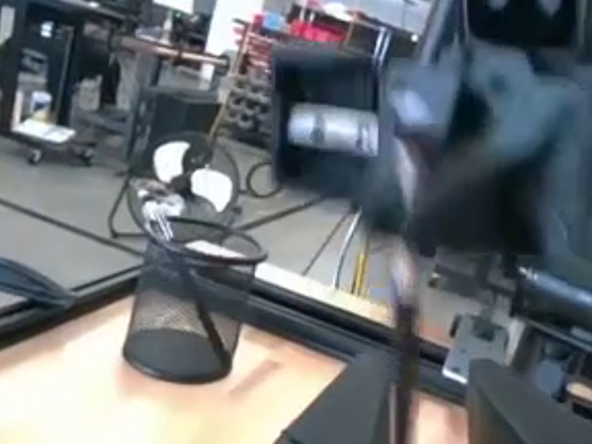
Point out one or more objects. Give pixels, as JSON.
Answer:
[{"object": "black mesh cup", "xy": [186, 311]}]

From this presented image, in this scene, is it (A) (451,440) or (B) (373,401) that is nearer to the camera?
(B) (373,401)

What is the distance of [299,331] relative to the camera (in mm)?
596

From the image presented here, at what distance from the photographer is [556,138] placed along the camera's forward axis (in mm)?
198

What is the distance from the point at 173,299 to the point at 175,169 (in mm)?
2857

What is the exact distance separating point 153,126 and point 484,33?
3.828 meters

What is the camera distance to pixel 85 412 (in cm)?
41.6

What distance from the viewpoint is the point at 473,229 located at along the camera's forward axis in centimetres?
19.3

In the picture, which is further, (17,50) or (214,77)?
(214,77)

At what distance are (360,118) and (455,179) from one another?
7.7 cm

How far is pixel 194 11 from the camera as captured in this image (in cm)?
469.6

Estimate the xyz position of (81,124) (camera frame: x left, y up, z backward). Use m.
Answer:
(1.296, 0.589, -4.312)

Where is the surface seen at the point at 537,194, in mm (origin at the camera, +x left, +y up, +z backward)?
(-76, 9, -203)

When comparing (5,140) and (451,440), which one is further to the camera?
(5,140)

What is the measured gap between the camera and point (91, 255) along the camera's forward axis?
9.641 ft

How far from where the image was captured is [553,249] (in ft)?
0.674

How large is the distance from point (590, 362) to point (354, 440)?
52.5 cm

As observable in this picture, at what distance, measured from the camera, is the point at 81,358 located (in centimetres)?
47.8
